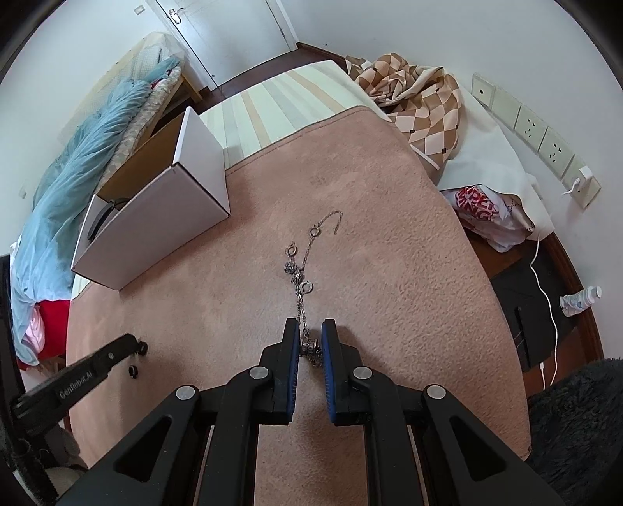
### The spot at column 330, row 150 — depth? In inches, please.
Around 7.5 inches

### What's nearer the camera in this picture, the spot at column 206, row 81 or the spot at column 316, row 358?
The spot at column 316, row 358

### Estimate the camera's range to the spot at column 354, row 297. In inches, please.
Around 5.4 inches

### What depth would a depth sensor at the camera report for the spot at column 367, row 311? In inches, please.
Around 5.2 inches

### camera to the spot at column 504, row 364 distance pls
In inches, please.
Around 3.6 inches

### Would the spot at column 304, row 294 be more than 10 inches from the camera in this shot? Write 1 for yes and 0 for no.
0

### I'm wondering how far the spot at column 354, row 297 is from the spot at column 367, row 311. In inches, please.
Around 0.4 inches

